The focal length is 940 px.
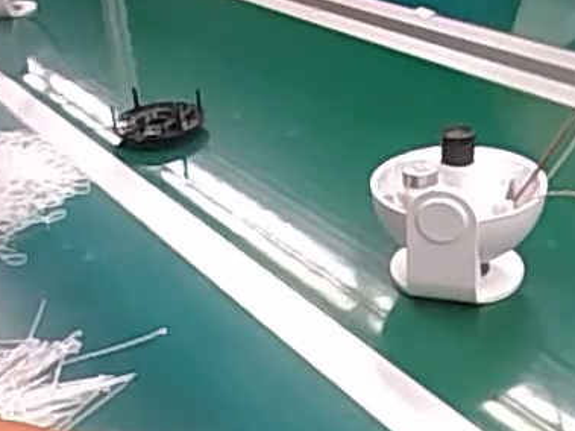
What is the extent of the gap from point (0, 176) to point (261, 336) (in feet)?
1.196

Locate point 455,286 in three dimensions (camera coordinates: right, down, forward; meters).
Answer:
(0.114, 0.049, 0.666)

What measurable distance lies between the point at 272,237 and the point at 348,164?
107 millimetres

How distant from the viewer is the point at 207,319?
2.189ft

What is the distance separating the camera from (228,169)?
911 mm

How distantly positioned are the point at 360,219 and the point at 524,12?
77.9 centimetres

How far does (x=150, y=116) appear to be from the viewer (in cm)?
99.4

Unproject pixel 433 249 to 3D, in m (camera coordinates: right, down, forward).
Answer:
(0.097, 0.023, 0.651)

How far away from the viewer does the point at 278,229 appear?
34.09 inches

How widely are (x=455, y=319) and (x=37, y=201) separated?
39.7 centimetres

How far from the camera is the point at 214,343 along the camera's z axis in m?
0.649

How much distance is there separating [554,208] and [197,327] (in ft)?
0.955

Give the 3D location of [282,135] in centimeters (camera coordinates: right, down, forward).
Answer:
(-0.6, -8.3, 98.9)

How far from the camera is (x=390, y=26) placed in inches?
47.36

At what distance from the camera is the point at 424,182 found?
25.19 inches

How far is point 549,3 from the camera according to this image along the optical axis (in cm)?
149.9

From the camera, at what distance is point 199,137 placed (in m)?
0.944

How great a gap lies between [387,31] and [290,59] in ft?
0.867
